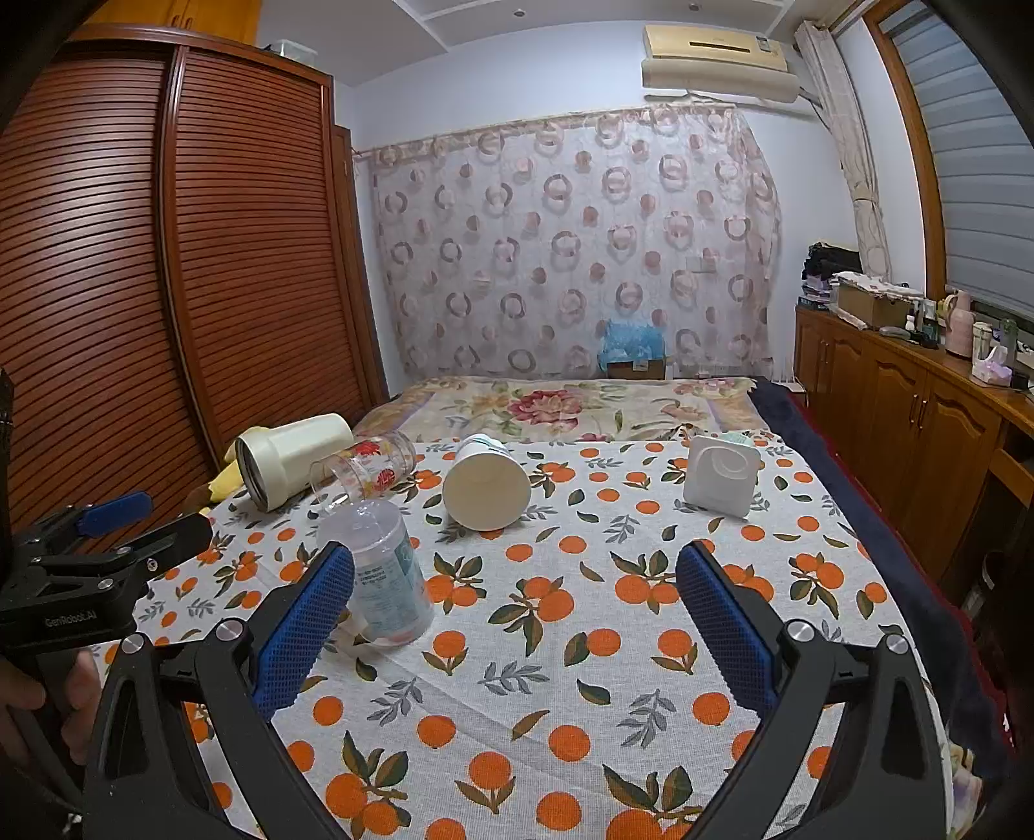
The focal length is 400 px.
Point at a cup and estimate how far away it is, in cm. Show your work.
Pixel: (486, 491)
Opposite edges: (469, 528), (506, 447)
Size in the image = sqrt((506 - 469)^2 + (528 - 447)^2) = 89 px
Physical size ≈ 7.4 cm
Distance from the camera = focal length * physical size / size in the image = 400 * 7.4 / 89 = 33.3 cm
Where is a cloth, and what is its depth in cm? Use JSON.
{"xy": [453, 406], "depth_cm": 137.9}
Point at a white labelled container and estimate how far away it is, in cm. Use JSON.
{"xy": [389, 599], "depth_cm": 20.8}
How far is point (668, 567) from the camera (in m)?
0.258
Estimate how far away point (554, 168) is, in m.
1.776
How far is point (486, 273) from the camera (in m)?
2.106
